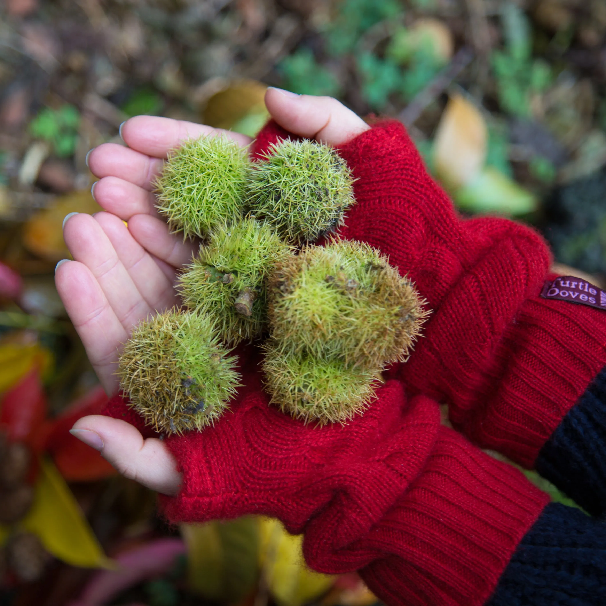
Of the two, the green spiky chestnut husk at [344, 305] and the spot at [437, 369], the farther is the spot at [437, 369].
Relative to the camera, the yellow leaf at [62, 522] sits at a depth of 48 centimetres.
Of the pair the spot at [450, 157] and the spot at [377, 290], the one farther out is the spot at [450, 157].
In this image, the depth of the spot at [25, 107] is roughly 61 centimetres.
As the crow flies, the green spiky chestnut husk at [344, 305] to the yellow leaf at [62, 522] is 24 centimetres.
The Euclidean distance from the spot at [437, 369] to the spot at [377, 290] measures 9 centimetres.
